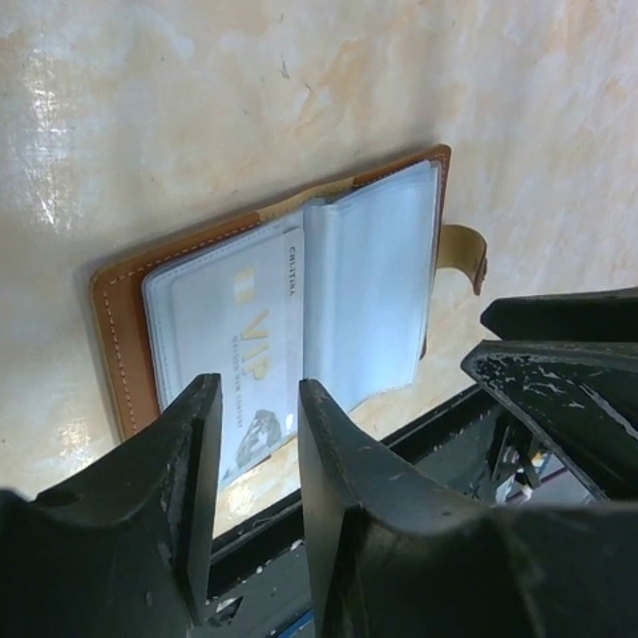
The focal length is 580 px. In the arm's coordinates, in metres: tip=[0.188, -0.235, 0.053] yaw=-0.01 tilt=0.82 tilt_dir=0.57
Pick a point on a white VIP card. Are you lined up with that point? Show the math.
White VIP card: at (235, 295)
Going straight down, the gripper lands at: (179, 346)
Gap right in the image ≈ 0.022 m
Gap up in the image ≈ 0.011 m
Image right, in the arm's axes = (cos(yaw), sin(yaw)) = (cos(-0.01), sin(-0.01)) = (1.000, -0.010)
Image up, in the arm's axes = (-sin(yaw), cos(yaw)) = (0.010, 1.000)
Move = gap right · image right + gap up · image up = 0.022 · (1.000, -0.010) + 0.011 · (0.010, 1.000) = (0.022, 0.011) m
New position = tip + move = (0.188, -0.235) + (0.022, 0.011) = (0.210, -0.224) m
Length of the move = √(0.022² + 0.011²) = 0.025 m
Lined up (within 0.02 m)? 0.025 ≥ 0.02, so no
